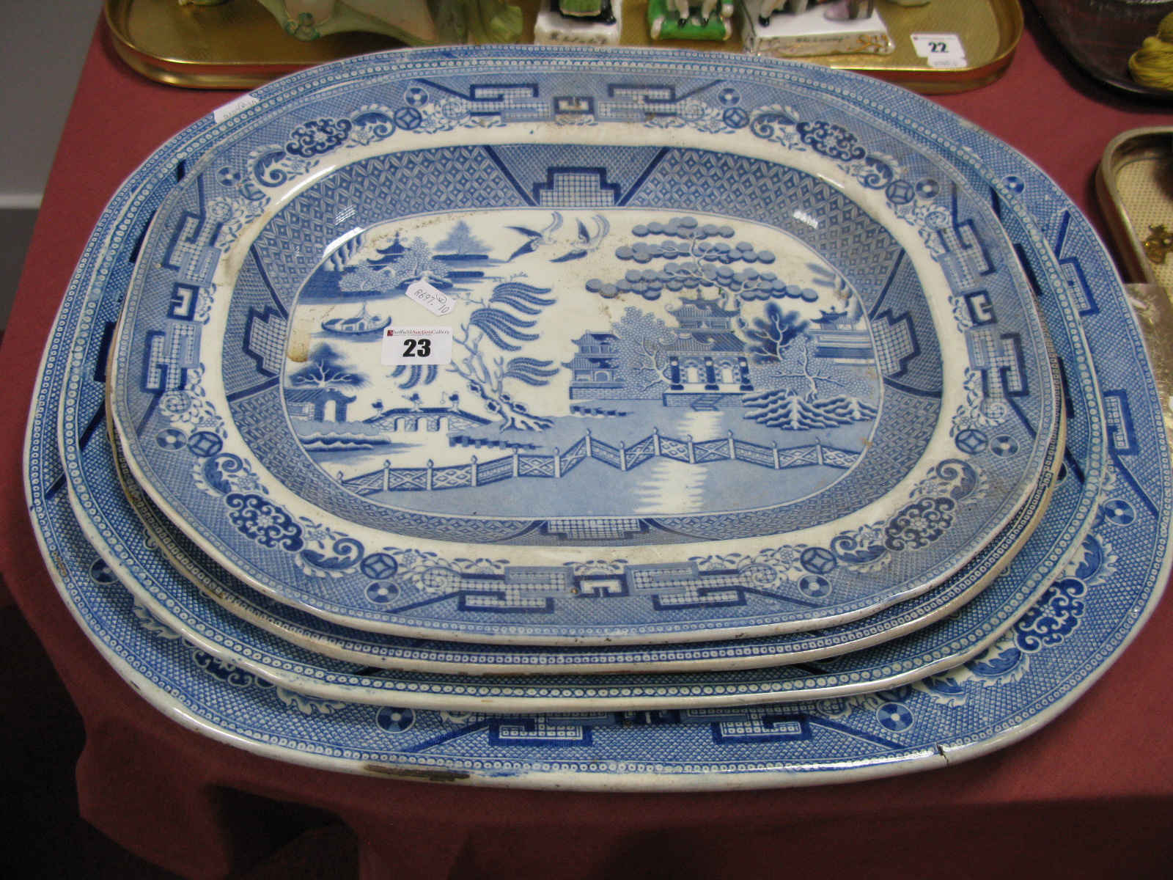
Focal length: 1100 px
Prompt: Edge to edge, how wide is the blue and white willow pattern platter at (476, 657) in cm? Reply in plain English.
Response: Somewhere near 36.0 centimetres.

Prompt: The blue and white willow pattern platter at (476, 657) is how far from the camera in cm? Reply in plain English.
Response: About 42.0 centimetres from the camera.

